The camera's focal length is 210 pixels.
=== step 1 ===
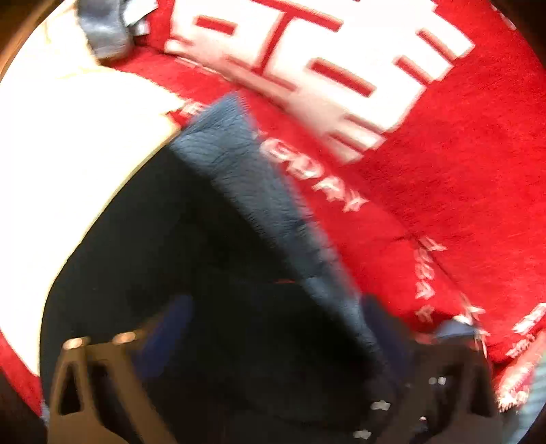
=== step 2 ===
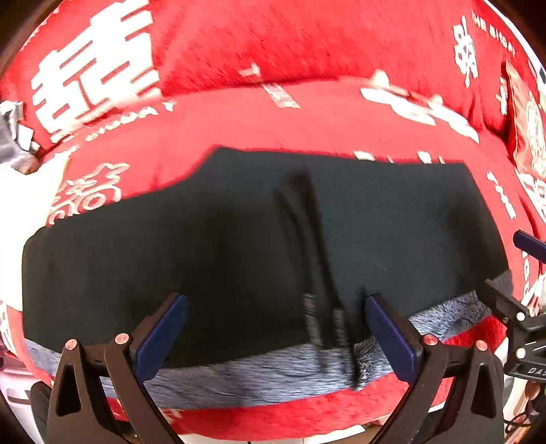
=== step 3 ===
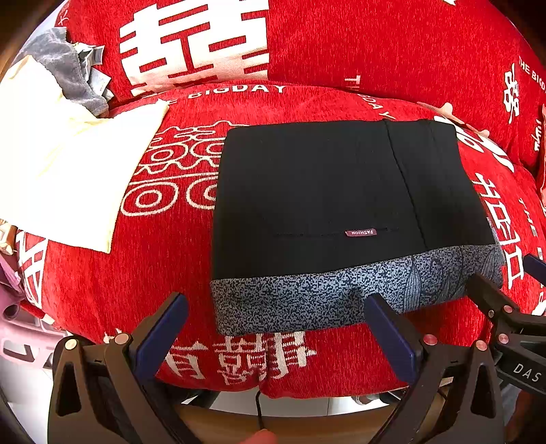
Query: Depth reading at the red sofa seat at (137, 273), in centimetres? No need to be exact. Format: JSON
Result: {"answer_cm": 17}
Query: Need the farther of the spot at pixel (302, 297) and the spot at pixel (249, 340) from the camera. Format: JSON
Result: {"answer": "spot at pixel (249, 340)"}
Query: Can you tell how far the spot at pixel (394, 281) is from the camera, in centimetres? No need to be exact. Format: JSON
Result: {"answer_cm": 12}
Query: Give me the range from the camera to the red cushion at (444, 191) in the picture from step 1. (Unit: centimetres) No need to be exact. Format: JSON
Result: {"answer_cm": 21}
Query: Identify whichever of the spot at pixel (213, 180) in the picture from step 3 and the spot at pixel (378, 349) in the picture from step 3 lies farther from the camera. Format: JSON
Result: {"answer": "spot at pixel (213, 180) in the picture from step 3"}
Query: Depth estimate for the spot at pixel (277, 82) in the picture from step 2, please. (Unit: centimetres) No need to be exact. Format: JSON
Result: {"answer_cm": 33}
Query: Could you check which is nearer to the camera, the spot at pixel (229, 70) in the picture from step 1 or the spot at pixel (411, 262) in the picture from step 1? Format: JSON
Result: {"answer": "spot at pixel (229, 70) in the picture from step 1"}
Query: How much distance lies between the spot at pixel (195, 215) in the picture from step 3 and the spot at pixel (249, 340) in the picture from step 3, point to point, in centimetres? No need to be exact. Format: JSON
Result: {"answer_cm": 13}
